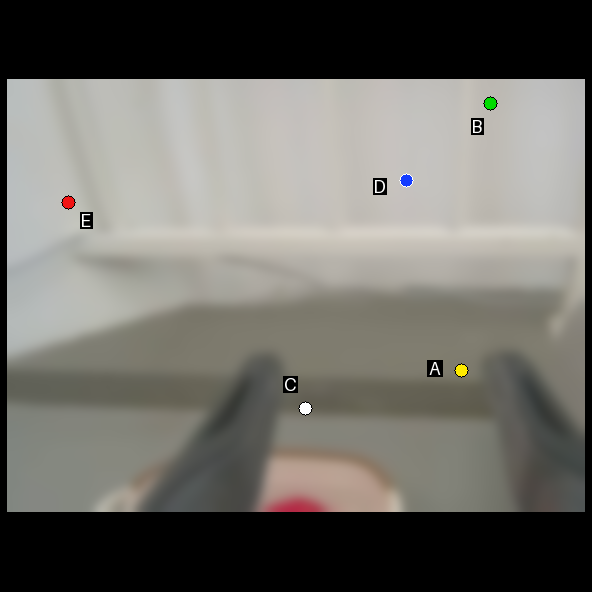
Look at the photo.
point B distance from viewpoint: 92.7 cm
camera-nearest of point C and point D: Point C
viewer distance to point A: 78.7 cm
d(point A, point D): 41.8 cm
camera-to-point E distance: 94.3 cm
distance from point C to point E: 52.8 cm
